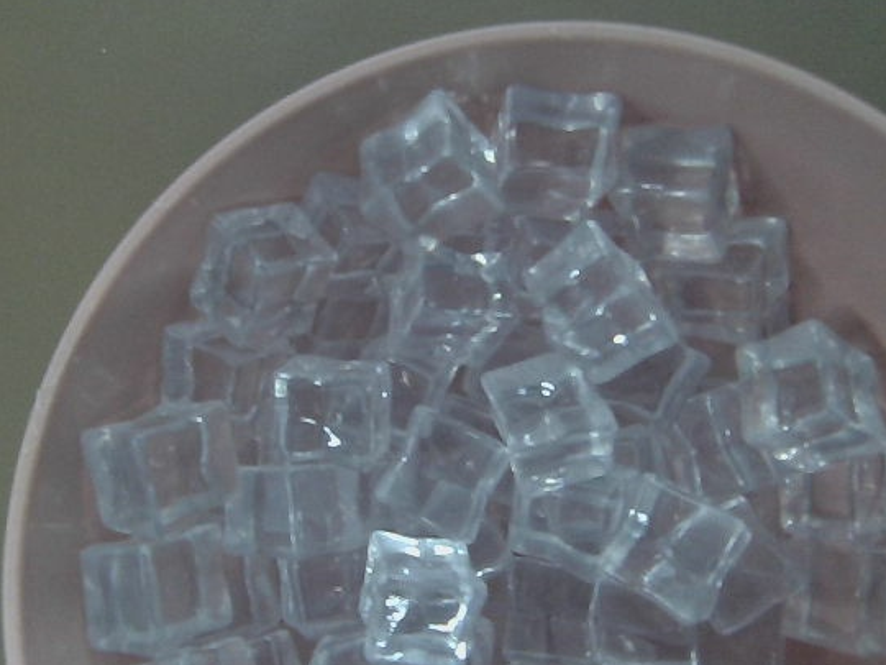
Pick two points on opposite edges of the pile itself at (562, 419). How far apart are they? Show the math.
Physical size ≈ 15.7 cm
Endpoints: (133, 419), (883, 419)
Apparent size = 883 - 133 = 750 px
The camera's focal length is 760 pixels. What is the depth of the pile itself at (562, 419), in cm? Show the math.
Depth = focal length · physical size / apparent size = 760 · 15.7 / 750 = 15.9 cm
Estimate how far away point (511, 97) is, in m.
0.15
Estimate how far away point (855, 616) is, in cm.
17.4
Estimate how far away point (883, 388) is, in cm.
17.2
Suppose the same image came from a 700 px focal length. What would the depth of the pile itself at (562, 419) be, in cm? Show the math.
Depth = focal length · physical size / apparent size = 700 · 15.7 / 750 = 14.7 cm
